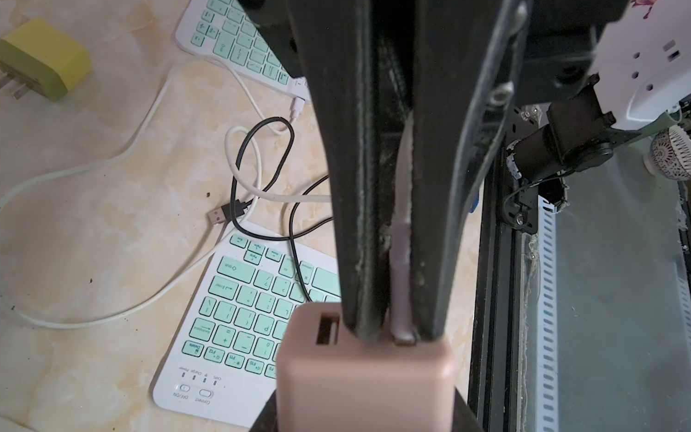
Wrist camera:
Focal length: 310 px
Between the pink charger seen at [364, 394] and the yellow charger seen at [38, 58], the one more in the foreground is the pink charger.
Weighing the point at [594, 412] against the point at [6, 216] for camera distance, the nearer is the point at [6, 216].
Of the point at [559, 157] and the point at [124, 375], the more distant from the viewpoint is the point at [559, 157].
The vector from the yellow charger seen at [38, 58] to the pink charger seen at [364, 394] has a length of 33.9cm.
Between the point at [43, 342] and the point at [255, 85], the lens is nearest to the point at [43, 342].
